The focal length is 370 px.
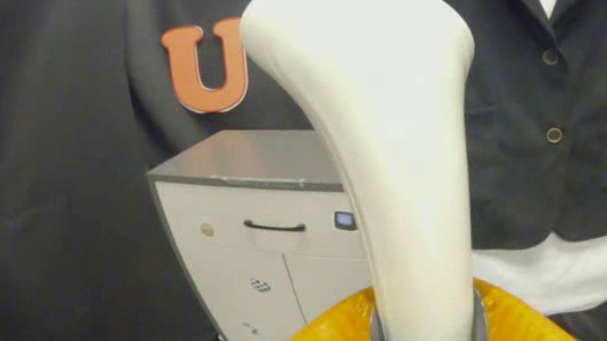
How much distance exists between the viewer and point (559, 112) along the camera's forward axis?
399mm

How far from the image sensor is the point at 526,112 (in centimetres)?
41.4

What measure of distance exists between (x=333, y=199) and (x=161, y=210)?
13.84 inches

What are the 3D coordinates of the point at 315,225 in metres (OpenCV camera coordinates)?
(0.015, 0.101, 0.598)

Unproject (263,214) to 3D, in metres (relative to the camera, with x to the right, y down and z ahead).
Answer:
(-0.070, 0.082, 0.615)

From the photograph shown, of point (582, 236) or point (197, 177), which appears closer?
point (582, 236)

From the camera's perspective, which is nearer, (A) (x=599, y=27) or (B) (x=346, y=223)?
(A) (x=599, y=27)

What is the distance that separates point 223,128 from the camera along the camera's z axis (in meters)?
1.082

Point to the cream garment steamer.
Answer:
(389, 176)

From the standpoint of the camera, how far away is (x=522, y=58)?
39.7cm

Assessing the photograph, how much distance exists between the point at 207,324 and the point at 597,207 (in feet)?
4.354

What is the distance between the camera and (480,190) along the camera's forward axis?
1.507ft

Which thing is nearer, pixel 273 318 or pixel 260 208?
pixel 260 208

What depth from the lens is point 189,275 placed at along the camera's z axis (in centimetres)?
74.7

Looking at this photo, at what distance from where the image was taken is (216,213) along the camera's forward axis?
641 millimetres

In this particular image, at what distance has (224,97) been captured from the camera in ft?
3.382

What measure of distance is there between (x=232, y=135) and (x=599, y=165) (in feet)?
2.471

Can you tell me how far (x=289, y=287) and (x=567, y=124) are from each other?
0.571 meters
